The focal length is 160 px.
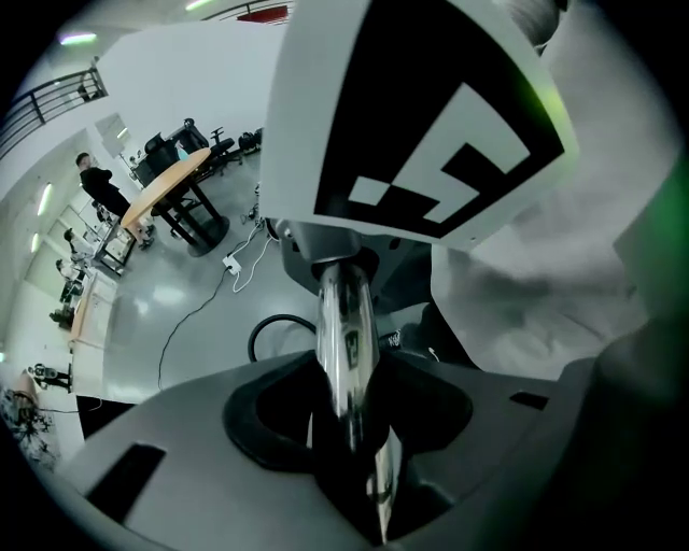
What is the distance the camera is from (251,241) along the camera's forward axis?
1.368 metres

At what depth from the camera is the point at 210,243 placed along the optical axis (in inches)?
52.82

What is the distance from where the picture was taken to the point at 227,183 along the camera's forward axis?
2028 mm

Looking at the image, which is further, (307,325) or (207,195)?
(207,195)

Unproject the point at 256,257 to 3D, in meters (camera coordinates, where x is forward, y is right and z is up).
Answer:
(1.277, -0.740, 0.115)

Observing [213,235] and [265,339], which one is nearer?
[265,339]

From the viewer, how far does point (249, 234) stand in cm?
142.2

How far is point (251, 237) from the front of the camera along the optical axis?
4.574ft

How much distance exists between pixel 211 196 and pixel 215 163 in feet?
3.580

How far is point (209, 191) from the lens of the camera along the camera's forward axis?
200.3 cm

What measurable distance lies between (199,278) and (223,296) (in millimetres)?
405

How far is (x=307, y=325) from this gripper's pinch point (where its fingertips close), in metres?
0.931

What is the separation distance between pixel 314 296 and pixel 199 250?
4.523 feet

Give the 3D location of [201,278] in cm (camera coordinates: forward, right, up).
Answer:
(120.4, -129.5, -6.2)

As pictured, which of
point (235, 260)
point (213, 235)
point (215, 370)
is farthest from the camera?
point (213, 235)

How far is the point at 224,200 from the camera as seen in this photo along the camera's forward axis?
5.843 ft

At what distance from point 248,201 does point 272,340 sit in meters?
1.638

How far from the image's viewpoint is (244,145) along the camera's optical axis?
2403 mm

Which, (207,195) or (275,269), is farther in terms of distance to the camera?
(207,195)

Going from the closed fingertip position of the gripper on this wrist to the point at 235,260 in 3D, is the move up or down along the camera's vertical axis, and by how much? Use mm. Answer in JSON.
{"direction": "up", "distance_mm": 143}

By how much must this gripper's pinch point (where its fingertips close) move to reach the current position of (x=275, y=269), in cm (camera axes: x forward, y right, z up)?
(109.9, -54.7, 6.7)

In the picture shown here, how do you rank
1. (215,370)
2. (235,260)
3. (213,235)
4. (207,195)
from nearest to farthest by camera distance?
(215,370)
(235,260)
(213,235)
(207,195)

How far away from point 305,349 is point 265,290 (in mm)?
523

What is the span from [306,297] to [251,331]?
447 mm

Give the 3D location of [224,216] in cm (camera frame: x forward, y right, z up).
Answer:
(158.7, -138.7, 63.1)

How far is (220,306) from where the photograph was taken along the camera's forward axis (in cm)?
107.0
